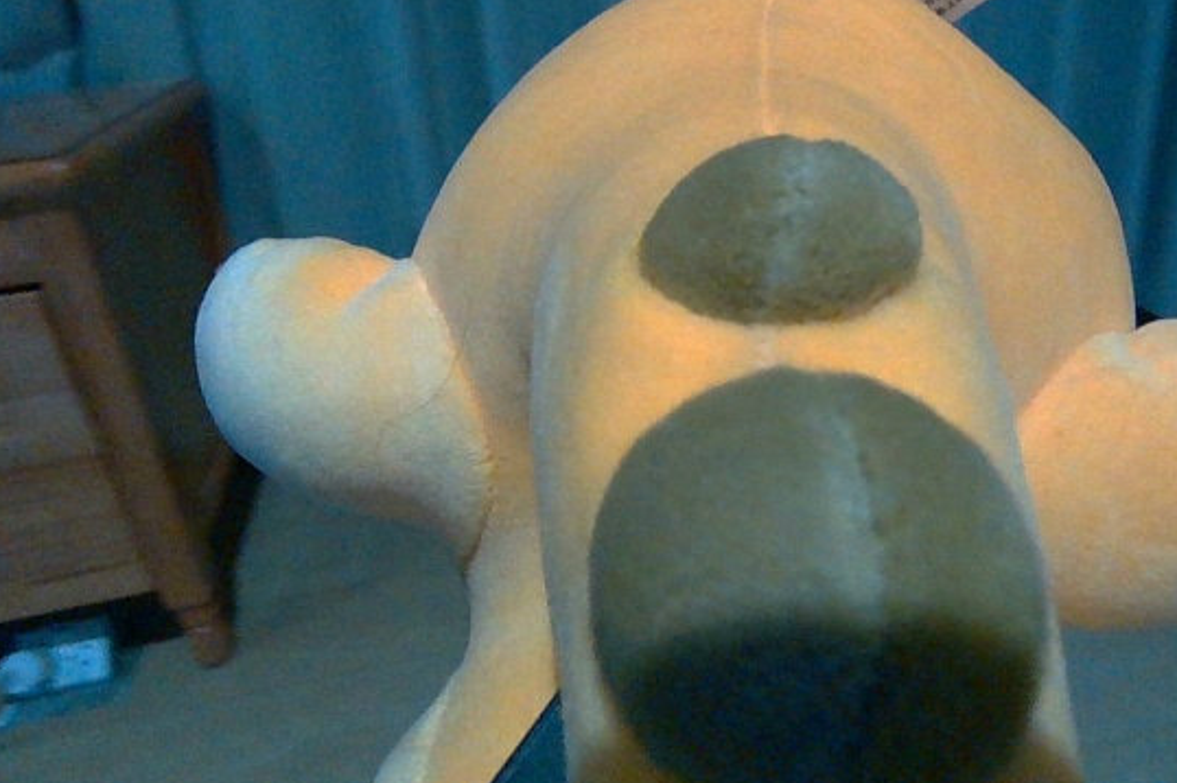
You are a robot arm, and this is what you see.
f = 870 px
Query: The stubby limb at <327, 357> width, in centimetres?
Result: 3.7 centimetres
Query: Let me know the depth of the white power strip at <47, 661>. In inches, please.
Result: The depth is 32.3 inches.
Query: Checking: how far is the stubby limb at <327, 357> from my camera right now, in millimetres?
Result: Estimated at 123 millimetres.
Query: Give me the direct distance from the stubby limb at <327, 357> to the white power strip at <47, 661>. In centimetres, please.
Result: Around 94.2 centimetres, point to point.
